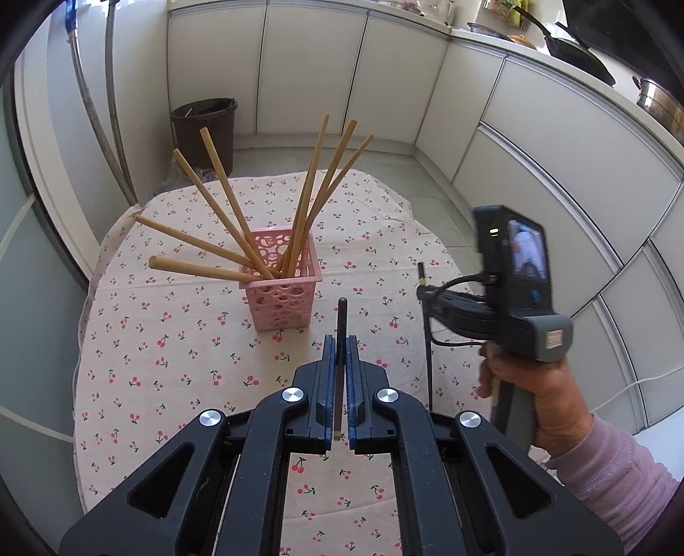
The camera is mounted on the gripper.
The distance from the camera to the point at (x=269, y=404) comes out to 7cm.
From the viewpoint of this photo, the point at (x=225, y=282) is 34cm away.
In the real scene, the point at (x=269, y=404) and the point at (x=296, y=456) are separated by 21cm, point to point.
